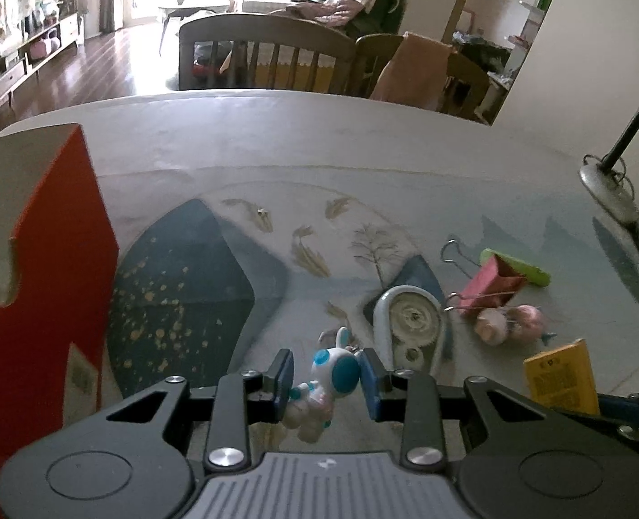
> Is point [379, 158] more remote from the camera than point [437, 405]? (Y/N)
Y
> distance from point [326, 437] to point [197, 98]? Tell me briefly.
Roughly 40.2 centimetres.
> Please report how much more distance separates the camera from point [590, 236] than from the white tape dispenser near [413, 323]. Tell me briefly. Answer "N/A" if you can't see it.
Point [590, 236] sits 17.1 centimetres further back.
> Any idea how far point [580, 144] is from the pink binder clip near [492, 283]? Tell me briefly. Answer "N/A" if you can't see it.
91.5 centimetres
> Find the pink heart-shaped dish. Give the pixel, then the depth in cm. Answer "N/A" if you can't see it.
N/A
> Give me the depth of the red open box. Tell me briefly. Answer "N/A" if you can't see it.
The camera is 11.9 centimetres from the red open box.
